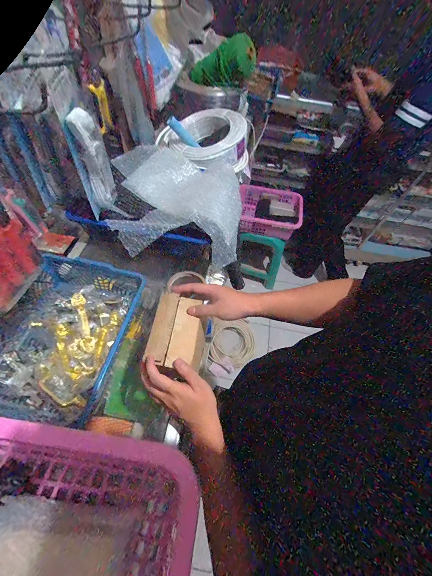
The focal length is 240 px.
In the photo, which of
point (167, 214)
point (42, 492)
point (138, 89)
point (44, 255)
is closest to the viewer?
point (42, 492)

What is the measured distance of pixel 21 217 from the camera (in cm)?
42.5

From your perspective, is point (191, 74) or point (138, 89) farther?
point (191, 74)

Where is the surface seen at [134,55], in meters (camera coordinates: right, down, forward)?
(-0.219, -0.627, 0.635)

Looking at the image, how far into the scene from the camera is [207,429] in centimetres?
35.0

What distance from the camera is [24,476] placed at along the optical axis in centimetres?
35.0

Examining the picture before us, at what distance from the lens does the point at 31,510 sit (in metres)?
0.294

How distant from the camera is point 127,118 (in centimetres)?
69.5

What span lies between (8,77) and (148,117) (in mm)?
489

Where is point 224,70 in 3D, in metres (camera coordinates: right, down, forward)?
(0.027, -0.674, 0.731)

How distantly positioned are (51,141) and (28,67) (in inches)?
3.87

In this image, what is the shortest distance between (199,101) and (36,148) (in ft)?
1.969

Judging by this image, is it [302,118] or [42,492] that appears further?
[302,118]

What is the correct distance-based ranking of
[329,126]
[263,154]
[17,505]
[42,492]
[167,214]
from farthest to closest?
[263,154] > [329,126] > [167,214] > [42,492] > [17,505]

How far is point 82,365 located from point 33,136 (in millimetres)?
398

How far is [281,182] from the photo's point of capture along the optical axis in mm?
1542

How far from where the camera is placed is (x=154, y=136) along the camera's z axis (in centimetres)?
78.5

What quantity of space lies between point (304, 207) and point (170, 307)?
1198 mm

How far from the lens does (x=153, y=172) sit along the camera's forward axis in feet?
2.071

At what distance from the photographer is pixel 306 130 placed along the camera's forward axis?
123.3cm

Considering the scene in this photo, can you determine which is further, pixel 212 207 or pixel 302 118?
pixel 302 118

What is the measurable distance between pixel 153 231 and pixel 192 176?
0.235 m

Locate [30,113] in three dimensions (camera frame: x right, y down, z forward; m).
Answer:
(-0.287, -0.270, 0.365)
